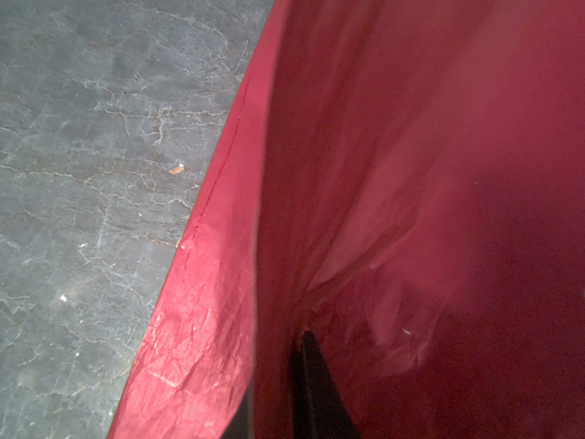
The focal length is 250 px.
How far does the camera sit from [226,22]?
155 mm

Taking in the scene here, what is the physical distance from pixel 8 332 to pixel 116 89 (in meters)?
0.143

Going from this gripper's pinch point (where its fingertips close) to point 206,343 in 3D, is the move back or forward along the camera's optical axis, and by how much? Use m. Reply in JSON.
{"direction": "forward", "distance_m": 0.030}

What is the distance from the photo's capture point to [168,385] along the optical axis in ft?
0.411

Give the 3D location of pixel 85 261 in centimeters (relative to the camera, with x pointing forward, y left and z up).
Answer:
(13.9, 11.7, -2.2)

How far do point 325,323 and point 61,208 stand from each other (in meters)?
0.163

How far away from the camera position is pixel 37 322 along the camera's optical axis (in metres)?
0.136

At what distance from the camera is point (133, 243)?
13.9cm

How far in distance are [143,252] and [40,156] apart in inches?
3.59

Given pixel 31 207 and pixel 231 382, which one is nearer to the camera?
pixel 231 382

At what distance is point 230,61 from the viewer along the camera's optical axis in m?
0.151

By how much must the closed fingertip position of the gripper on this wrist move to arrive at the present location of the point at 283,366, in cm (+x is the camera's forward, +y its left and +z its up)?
(-1.4, 0.2, 0.2)

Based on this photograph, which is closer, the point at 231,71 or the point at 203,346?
the point at 203,346

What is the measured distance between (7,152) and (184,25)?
0.439 feet

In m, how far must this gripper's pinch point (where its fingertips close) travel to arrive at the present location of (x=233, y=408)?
0.051

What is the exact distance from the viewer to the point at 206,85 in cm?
15.0

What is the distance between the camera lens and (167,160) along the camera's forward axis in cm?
14.5

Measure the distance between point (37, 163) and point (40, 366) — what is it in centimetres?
10.9

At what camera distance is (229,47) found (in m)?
0.152

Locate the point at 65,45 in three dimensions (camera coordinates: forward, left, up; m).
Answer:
(0.160, 0.152, 0.110)

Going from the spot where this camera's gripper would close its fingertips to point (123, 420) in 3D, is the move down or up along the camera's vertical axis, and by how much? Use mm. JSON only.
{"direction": "down", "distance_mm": 47}

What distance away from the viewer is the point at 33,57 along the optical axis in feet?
0.526

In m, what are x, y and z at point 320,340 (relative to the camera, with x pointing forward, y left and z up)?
(0.118, -0.013, -0.053)

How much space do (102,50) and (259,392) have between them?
209 millimetres
